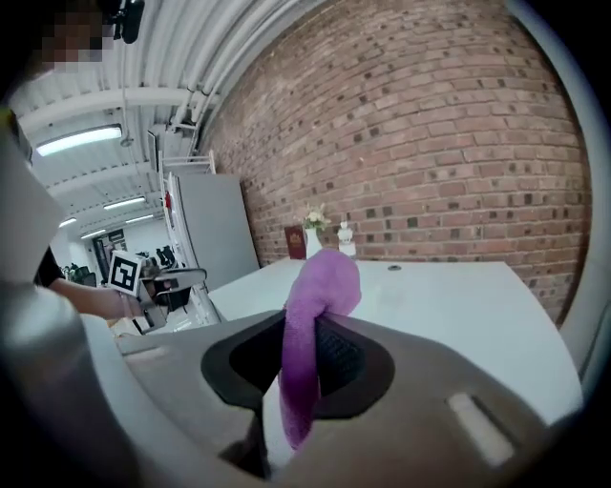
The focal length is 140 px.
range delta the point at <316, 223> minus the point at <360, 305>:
32.5cm
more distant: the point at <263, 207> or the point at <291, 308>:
the point at <263, 207>
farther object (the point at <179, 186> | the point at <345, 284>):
the point at <179, 186>
